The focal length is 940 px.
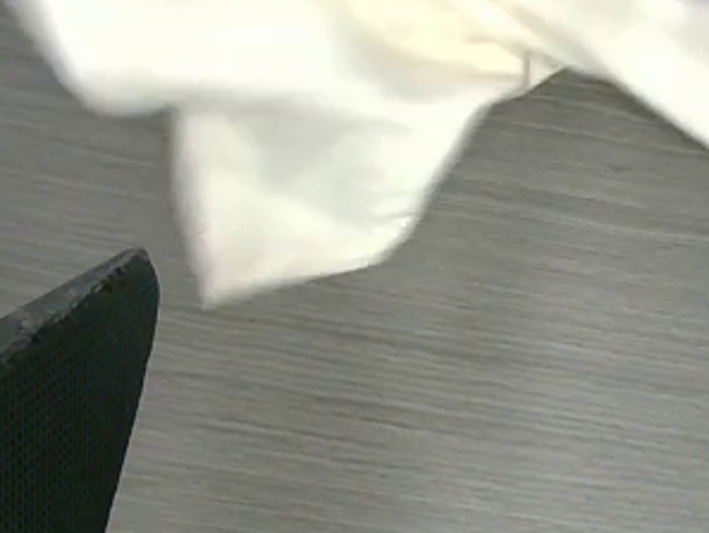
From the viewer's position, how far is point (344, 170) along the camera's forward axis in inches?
14.76

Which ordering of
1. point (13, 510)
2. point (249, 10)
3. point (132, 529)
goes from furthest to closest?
1. point (132, 529)
2. point (249, 10)
3. point (13, 510)

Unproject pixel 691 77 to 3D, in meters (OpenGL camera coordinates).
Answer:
(0.134, 0.075, -0.356)

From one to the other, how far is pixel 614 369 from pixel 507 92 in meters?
0.119

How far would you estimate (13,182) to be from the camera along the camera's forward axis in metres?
0.395

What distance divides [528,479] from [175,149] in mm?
193

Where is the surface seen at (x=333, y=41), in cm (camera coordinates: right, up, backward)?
(-0.8, 8.6, -35.7)

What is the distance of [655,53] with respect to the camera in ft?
1.164

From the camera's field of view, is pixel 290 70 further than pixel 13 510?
Yes

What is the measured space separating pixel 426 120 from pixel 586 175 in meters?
0.071

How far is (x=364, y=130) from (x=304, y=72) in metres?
0.032

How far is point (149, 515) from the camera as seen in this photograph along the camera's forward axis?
38.1 cm

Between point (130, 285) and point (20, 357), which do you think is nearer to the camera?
point (20, 357)

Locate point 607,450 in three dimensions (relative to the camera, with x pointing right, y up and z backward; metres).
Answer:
(0.100, -0.072, -0.369)

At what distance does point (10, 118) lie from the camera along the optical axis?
398 millimetres

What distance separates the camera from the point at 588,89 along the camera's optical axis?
1.248 ft

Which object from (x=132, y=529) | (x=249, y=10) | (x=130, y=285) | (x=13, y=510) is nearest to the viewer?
(x=13, y=510)

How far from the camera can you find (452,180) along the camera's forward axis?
38.2cm

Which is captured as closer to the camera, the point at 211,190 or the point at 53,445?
the point at 53,445

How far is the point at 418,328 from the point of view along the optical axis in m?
0.379

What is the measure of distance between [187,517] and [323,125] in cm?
15.9

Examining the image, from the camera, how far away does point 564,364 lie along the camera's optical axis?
373mm

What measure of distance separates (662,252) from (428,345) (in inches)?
4.03
